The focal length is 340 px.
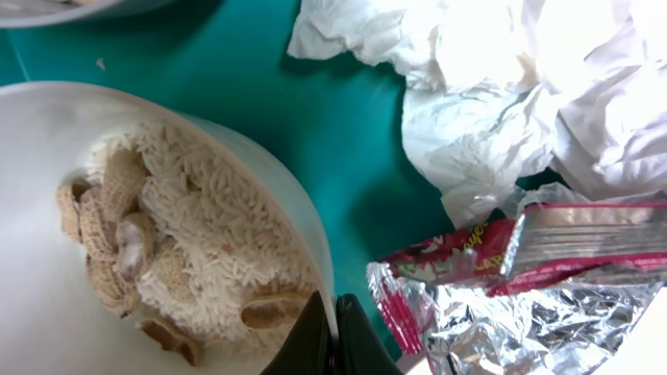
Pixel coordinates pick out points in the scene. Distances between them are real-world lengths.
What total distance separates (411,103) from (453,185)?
31mm

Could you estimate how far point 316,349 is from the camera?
6.3 cm

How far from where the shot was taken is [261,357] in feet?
0.399

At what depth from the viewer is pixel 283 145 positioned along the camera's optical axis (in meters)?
0.123

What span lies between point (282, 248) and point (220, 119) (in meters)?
0.051

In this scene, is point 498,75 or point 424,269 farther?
point 498,75

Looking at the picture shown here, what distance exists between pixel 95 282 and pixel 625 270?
15.2 centimetres

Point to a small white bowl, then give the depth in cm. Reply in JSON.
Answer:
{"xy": [43, 311], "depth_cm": 10.9}

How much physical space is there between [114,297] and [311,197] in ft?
0.252

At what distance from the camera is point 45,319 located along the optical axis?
109 millimetres

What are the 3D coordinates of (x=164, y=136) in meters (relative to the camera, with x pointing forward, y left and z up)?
(0.100, 0.051, 0.015)

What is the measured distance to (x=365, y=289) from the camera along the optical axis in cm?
14.1

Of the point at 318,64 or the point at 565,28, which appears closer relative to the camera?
the point at 565,28

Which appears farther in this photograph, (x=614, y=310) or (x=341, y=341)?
(x=614, y=310)

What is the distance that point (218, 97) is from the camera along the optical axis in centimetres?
11.8

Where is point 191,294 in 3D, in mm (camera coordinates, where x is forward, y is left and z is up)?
(115, 49, -36)

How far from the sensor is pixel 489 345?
0.106m

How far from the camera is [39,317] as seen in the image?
10.8 centimetres
